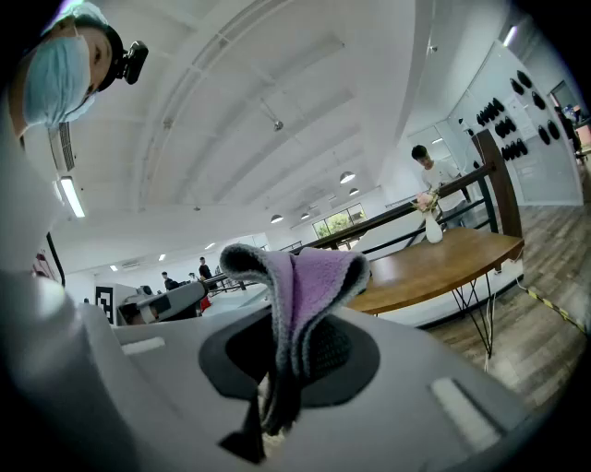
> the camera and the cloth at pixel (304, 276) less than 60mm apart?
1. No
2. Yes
1. No
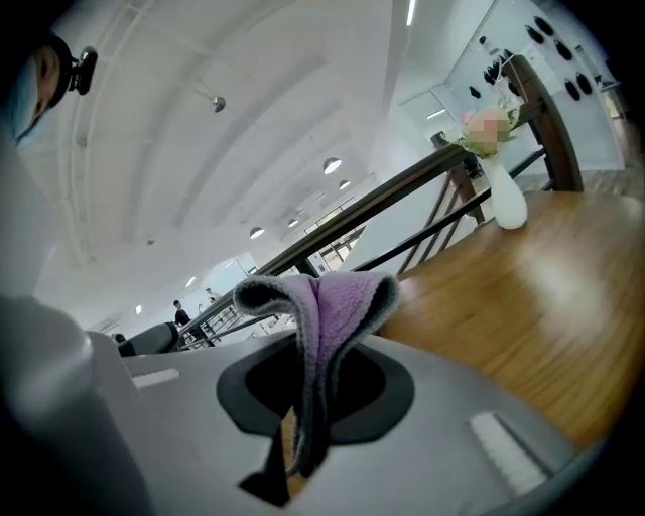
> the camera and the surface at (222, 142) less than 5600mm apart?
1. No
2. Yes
2. Yes
